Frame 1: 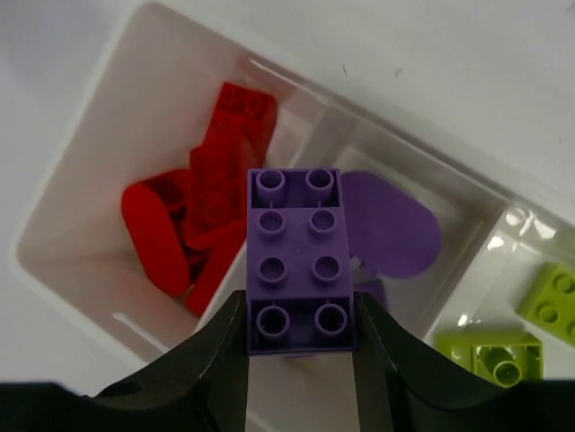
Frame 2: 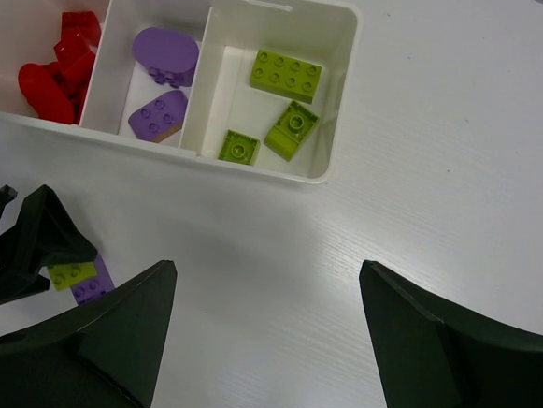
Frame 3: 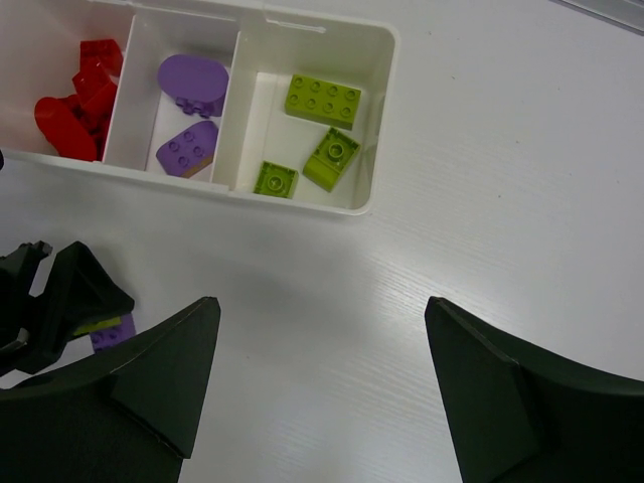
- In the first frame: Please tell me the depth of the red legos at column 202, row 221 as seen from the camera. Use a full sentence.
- In camera coordinates, the red legos at column 202, row 221 has a depth of 0.218 m.
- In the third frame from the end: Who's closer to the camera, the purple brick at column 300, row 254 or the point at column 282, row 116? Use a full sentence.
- Between the purple brick at column 300, row 254 and the point at column 282, row 116, the one that comes first in depth is the purple brick at column 300, row 254.
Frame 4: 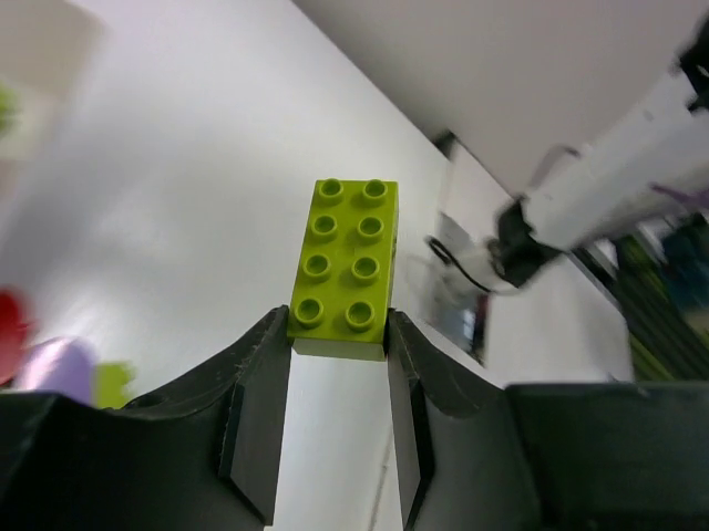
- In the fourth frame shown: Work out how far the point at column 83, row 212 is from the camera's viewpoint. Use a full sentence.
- From where the picture was taken, the point at column 83, row 212 is about 0.338 m away.
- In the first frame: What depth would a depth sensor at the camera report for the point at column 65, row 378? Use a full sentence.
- The camera sees the point at column 65, row 378 at a depth of 0.310 m.
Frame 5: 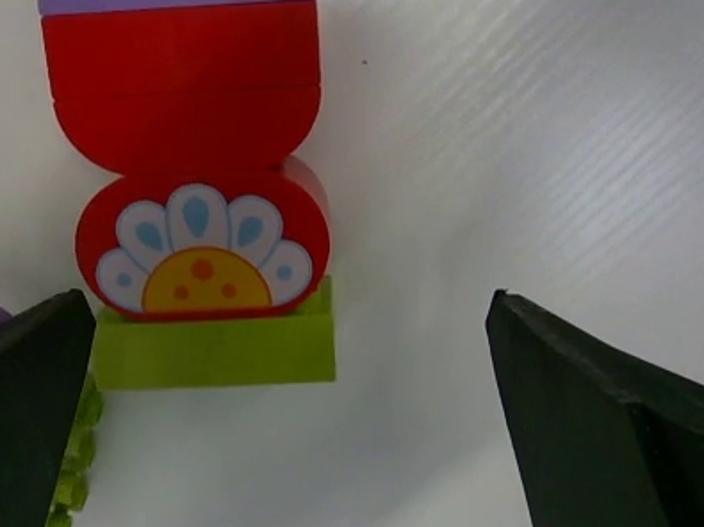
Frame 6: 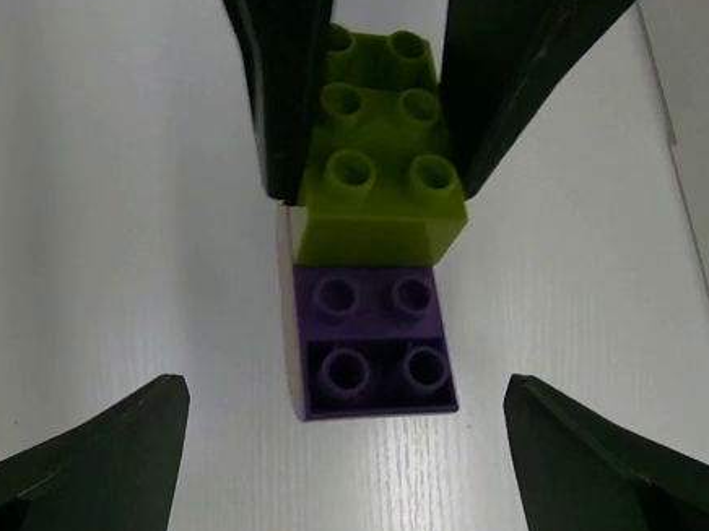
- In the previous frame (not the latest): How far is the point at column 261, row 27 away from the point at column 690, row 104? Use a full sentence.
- Between the point at column 261, row 27 and the point at column 690, row 104, the distance is 0.120 m.
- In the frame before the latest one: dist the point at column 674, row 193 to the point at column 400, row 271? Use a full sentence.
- From the point at column 674, row 193 to the point at column 400, row 271 it is 0.081 m.
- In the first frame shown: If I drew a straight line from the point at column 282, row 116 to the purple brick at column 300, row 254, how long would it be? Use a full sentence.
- As the crow flies, the point at column 282, row 116 to the purple brick at column 300, row 254 is 0.146 m.
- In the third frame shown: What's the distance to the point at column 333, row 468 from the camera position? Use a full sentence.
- The point at column 333, row 468 appears at a camera distance of 0.354 m.
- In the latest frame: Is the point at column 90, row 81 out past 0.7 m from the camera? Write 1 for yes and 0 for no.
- 0
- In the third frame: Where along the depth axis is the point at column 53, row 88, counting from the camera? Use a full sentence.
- Measured from the camera, the point at column 53, row 88 is 0.344 m away.
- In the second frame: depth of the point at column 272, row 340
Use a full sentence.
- The camera's distance to the point at column 272, row 340 comes out to 0.354 m.
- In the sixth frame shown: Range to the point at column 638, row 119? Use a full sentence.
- The estimated depth of the point at column 638, row 119 from the camera is 0.334 m.
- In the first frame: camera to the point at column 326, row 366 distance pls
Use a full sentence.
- The camera is separated from the point at column 326, row 366 by 0.256 m.
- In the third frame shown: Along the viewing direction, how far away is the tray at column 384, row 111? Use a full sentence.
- The range from the camera to the tray at column 384, row 111 is 0.279 m.
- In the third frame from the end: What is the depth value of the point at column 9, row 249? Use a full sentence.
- The point at column 9, row 249 is at a depth of 0.296 m.
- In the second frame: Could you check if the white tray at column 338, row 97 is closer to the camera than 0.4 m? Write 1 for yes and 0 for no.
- 1
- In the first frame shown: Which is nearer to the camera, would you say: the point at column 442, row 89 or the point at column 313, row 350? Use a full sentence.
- Of the point at column 442, row 89 and the point at column 313, row 350, the lower depth value goes to the point at column 313, row 350.
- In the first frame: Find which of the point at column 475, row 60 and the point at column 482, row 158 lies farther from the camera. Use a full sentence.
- Of the point at column 475, row 60 and the point at column 482, row 158, the more remote from the camera is the point at column 475, row 60.
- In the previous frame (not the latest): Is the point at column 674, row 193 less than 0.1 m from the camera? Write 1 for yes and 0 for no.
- 0
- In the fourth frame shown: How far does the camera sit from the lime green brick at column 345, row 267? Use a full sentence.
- The lime green brick at column 345, row 267 sits 0.143 m from the camera.
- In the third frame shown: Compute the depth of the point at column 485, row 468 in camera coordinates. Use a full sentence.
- Looking through the camera, the point at column 485, row 468 is about 0.095 m away.
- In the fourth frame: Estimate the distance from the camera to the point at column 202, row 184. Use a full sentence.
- The distance from the camera to the point at column 202, row 184 is 0.417 m.
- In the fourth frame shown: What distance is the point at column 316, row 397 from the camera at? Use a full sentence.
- The depth at the point at column 316, row 397 is 0.410 m.
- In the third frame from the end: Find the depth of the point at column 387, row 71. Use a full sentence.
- Measured from the camera, the point at column 387, row 71 is 0.729 m away.
